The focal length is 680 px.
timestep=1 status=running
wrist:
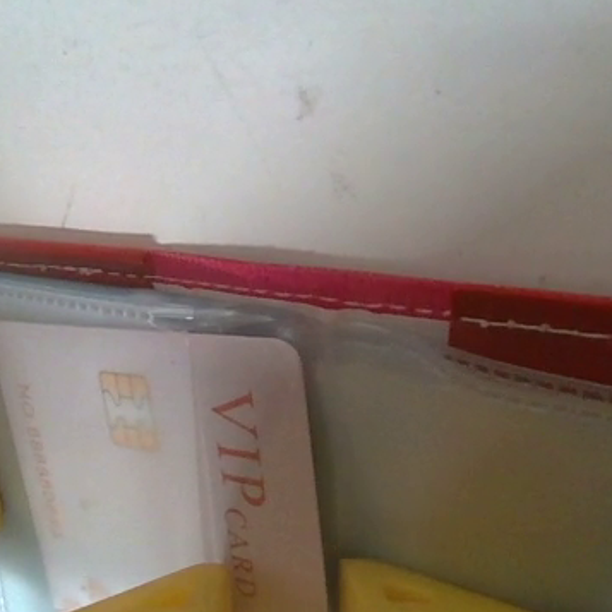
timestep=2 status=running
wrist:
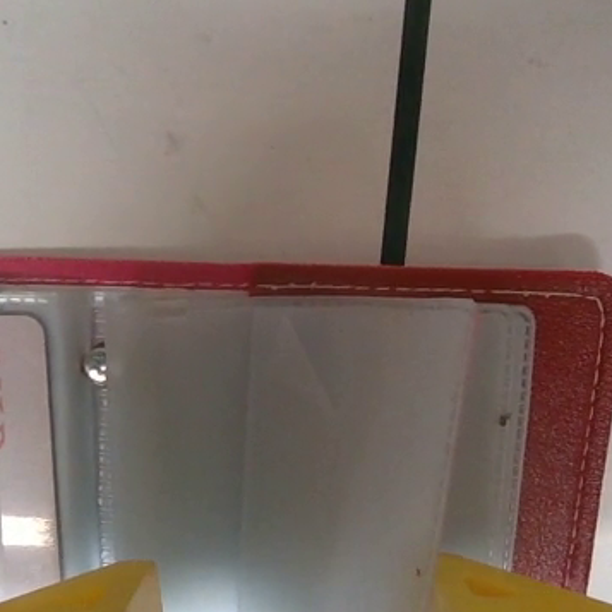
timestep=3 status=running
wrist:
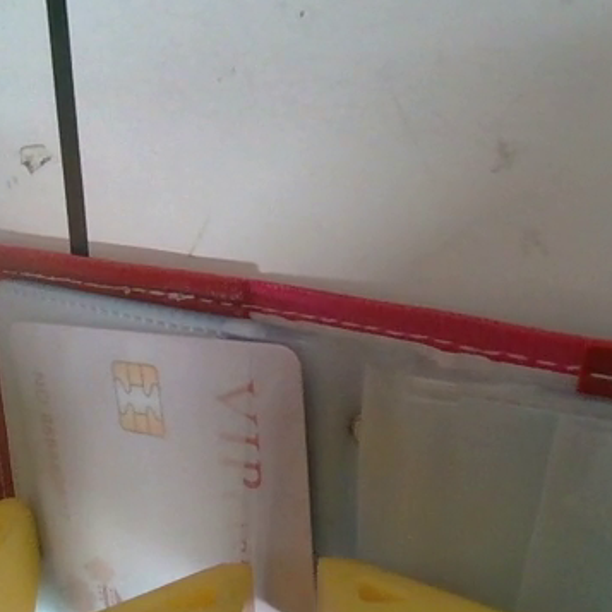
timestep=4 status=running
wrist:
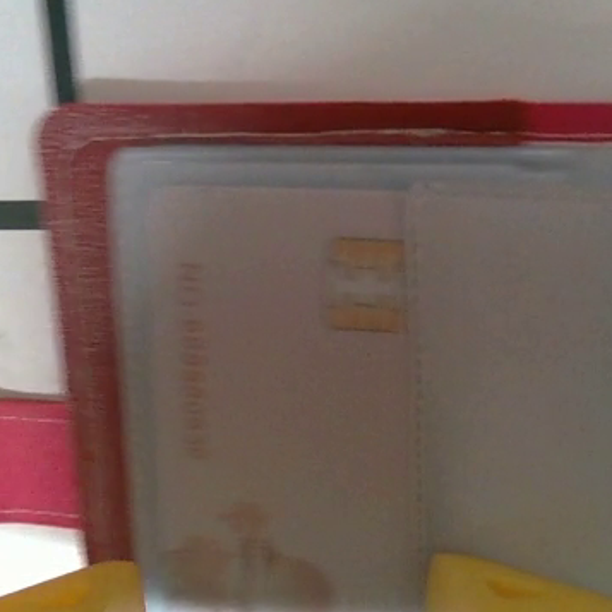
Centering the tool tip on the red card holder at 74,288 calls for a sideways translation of 28mm to the left.
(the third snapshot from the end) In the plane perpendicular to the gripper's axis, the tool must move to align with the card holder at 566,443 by 45mm to the right and 10mm up.
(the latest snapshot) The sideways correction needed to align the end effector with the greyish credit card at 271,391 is 2mm to the left.
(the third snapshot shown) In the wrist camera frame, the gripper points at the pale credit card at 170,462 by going up.
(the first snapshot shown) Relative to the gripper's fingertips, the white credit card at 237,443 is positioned 6mm to the left, 22mm up and 4mm forward.
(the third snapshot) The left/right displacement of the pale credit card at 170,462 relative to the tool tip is 17mm to the left.
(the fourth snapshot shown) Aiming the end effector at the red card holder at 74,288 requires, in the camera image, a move up.
